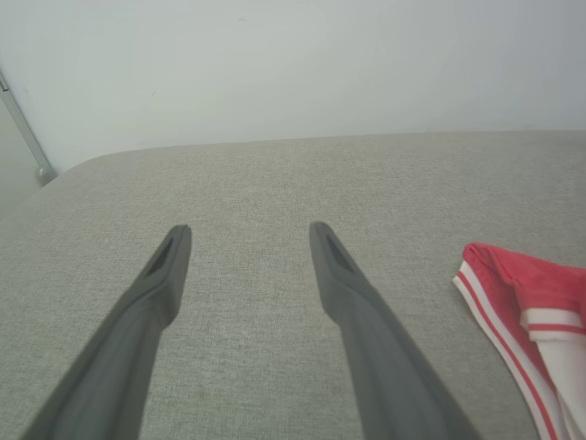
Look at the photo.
I'd like to know the distance between pixel (x=126, y=192) and pixel (x=208, y=165).
[a] 486 mm [b] 230 mm [c] 109 mm [d] 1024 mm
Answer: [c] 109 mm
I want to know how far pixel (x=466, y=269) is from the camera.
[a] 109 mm [b] 212 mm [c] 56 mm [d] 415 mm
Answer: [b] 212 mm
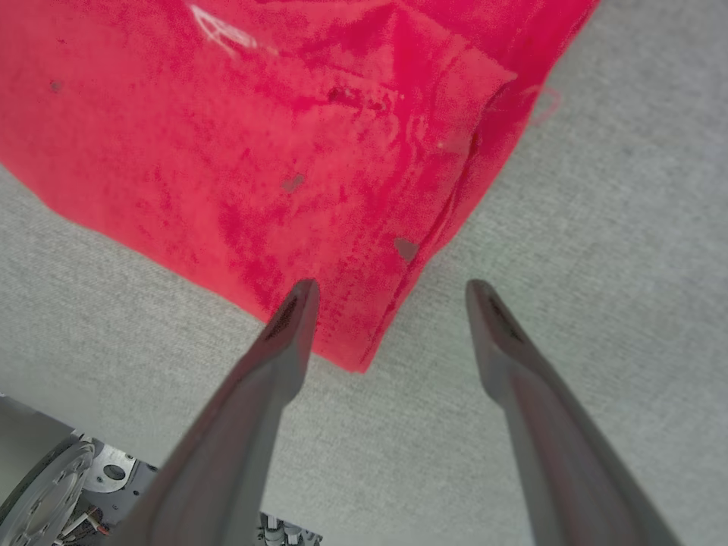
I'd like to know the distance between pixel (x=101, y=390) and pixel (x=42, y=139).
[a] 322 mm [b] 106 mm [c] 185 mm
Answer: [b] 106 mm
I want to know how far pixel (x=101, y=390) is from the camera.
[a] 100 mm [b] 464 mm [c] 167 mm [d] 278 mm
Answer: [c] 167 mm
